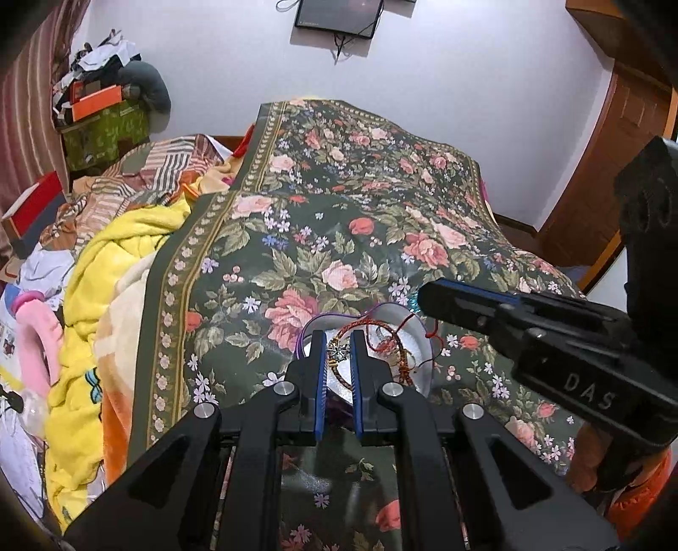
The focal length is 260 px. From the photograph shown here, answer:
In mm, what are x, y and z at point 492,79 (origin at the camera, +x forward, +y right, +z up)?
(1051, 931, 1185)

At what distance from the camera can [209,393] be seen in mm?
153

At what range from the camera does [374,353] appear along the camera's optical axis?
17.8 centimetres

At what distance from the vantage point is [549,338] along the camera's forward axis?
6.3 cm

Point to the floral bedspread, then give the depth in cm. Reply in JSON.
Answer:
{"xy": [348, 237], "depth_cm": 27.4}

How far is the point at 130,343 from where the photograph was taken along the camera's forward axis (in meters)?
0.175

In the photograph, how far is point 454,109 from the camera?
4.057ft

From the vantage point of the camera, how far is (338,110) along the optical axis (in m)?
0.658

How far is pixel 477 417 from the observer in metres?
0.060

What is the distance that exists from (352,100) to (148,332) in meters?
1.459

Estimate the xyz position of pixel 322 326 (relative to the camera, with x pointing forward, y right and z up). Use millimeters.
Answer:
(176, -12, -36)

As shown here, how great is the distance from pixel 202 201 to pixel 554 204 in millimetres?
2514

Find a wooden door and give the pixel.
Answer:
[615,170]

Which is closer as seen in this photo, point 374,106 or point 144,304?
point 144,304

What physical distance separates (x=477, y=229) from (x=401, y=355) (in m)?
0.561

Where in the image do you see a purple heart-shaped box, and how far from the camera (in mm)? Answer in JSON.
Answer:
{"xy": [418, 335], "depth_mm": 192}

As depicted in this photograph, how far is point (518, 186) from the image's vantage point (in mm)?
1639

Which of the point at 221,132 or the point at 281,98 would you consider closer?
the point at 281,98

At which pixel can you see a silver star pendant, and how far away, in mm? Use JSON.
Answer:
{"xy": [338, 351], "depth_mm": 171}

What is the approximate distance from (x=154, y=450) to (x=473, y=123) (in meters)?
1.832

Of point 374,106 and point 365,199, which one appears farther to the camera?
point 374,106
